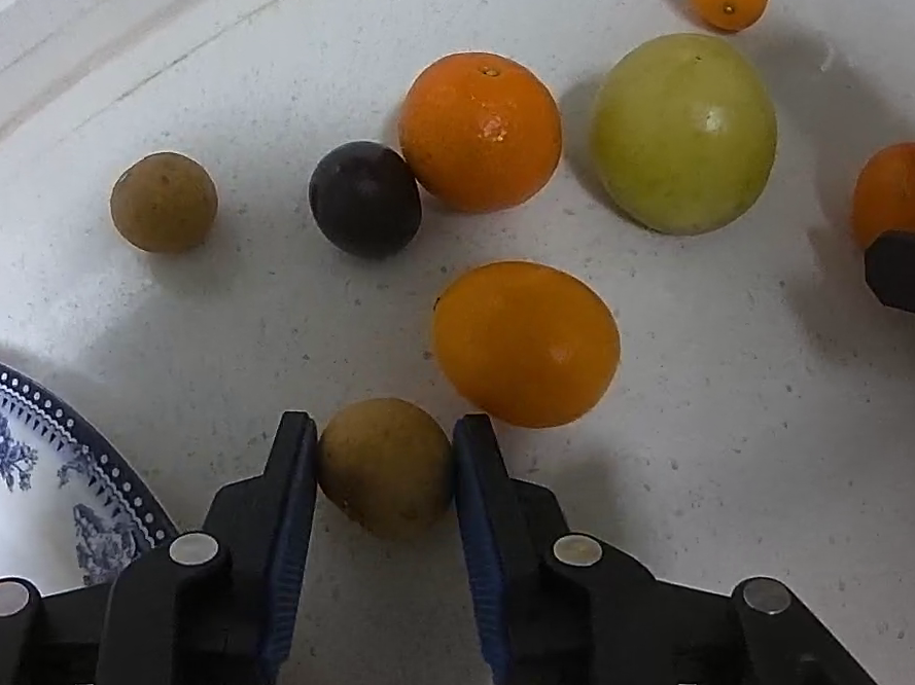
**Question:** If a scanner bar swept this photo starting at its right side, which would it pass over sooner, the big green fruit at pixel <685, 128> or the small brown fruit at pixel <386, 468>? Return JSON.
**Answer:** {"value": "the big green fruit"}

**Question:** If the picture were rotated 270 degrees clockwise, would the small brown fruit at pixel <386, 468> appear above or below the big green fruit at pixel <685, 128>? Return JSON.
**Answer:** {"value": "below"}

